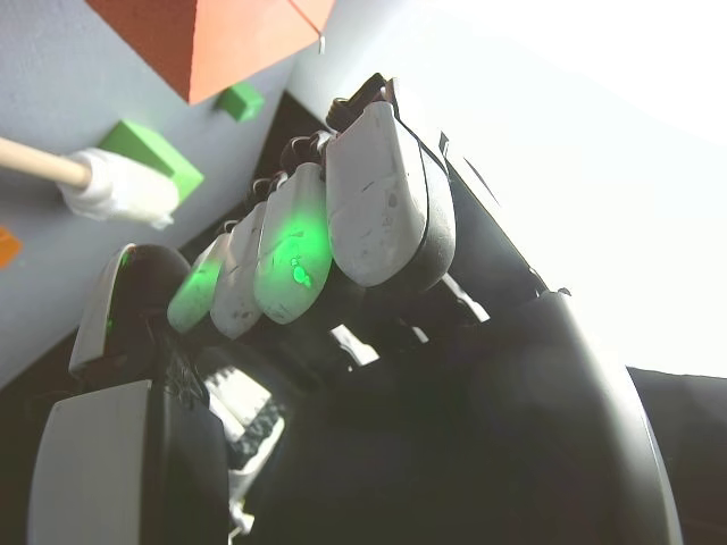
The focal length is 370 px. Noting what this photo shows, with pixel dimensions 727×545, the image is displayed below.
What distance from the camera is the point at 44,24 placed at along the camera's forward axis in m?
0.210

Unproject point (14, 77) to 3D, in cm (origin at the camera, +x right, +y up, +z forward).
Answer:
(-22.8, 12.9, 21.8)

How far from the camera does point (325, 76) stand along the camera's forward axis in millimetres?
670

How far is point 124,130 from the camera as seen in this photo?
33.3 centimetres

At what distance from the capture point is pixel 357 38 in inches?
23.87

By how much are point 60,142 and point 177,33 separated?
21.4cm

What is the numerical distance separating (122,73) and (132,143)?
2.43 inches

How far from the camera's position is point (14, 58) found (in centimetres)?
21.0

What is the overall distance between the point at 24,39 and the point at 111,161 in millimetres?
79

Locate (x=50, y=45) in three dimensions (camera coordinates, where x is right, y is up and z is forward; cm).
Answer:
(-20.9, 15.1, 22.3)

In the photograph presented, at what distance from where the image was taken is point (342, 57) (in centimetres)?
63.4

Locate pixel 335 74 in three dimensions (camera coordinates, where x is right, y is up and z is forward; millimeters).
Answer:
(-94, 381, 660)

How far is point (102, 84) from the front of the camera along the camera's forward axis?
0.927ft

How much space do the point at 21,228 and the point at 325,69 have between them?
519mm

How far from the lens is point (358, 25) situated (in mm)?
593

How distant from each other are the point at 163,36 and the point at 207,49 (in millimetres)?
20

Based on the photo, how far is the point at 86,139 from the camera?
0.314m
